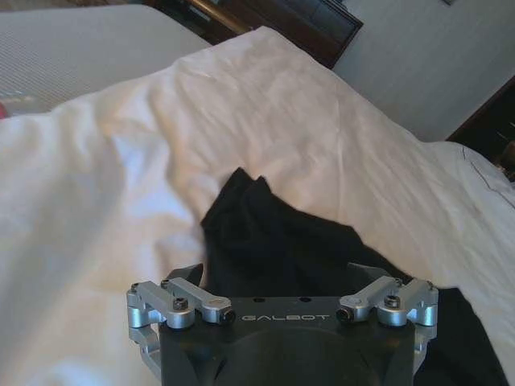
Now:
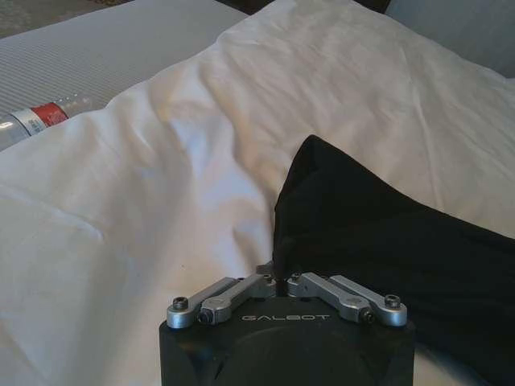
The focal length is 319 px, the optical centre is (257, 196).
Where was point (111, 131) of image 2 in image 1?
[53, 137]
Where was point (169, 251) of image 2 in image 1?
[91, 252]
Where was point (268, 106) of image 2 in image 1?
[207, 135]
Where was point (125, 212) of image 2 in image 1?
[55, 212]
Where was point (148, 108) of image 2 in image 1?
[93, 121]
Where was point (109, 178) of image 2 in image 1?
[45, 180]
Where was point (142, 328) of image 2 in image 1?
[54, 316]
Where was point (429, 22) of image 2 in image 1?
[370, 81]
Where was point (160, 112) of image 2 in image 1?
[104, 126]
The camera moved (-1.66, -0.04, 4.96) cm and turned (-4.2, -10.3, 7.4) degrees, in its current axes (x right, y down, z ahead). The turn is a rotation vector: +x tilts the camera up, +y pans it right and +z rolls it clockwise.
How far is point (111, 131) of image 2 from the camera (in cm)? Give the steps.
Same point in image 1: (53, 137)
Lens distortion: small
With the camera's turn undone = (53, 137) rotated by (4.2, 10.3, -7.4) degrees = (117, 140)
Parallax in y = 140 - 131 = 9 px, too small to triangulate
Estimated depth ≈ 26.8 cm
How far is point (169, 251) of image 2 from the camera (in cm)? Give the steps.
Same point in image 1: (91, 252)
Lens distortion: small
With the camera's turn undone = (91, 252) rotated by (4.2, 10.3, -7.4) degrees = (166, 241)
Parallax in y = 241 - 251 = -10 px
Pixels from centre = 241 - 196 = 45 px
Depth = (focal length × move down - pixels from centre × move ahead) / parallax = (319 × (-0.04) - 45 × 4.96) / (-10) = (-12.76 - 223.2) / (-10) = -235.96 / (-10) = 23.6 cm
